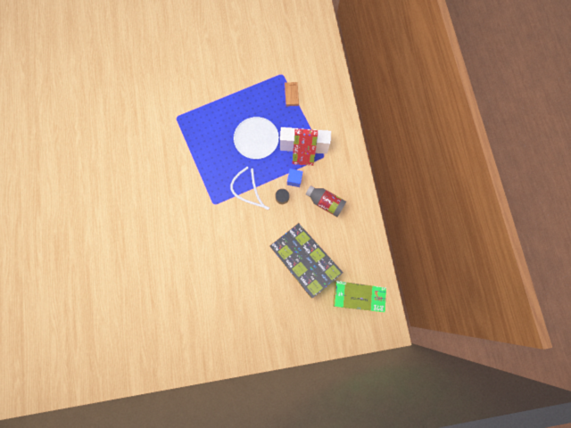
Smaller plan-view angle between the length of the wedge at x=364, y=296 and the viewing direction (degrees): 85
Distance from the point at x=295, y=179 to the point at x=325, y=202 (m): 0.105
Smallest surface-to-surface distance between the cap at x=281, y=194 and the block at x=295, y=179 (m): 0.019
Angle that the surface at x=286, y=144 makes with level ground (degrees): 88
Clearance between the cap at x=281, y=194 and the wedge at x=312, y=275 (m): 0.065
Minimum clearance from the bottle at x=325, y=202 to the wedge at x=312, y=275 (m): 0.067
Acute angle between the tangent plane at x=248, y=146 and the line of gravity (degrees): 90
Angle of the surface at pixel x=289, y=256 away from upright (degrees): 77
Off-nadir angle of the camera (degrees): 13
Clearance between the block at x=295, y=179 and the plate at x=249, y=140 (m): 0.077
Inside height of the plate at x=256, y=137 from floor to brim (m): 0.008
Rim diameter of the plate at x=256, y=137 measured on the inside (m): 0.126
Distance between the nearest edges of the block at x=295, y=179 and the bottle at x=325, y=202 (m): 0.026
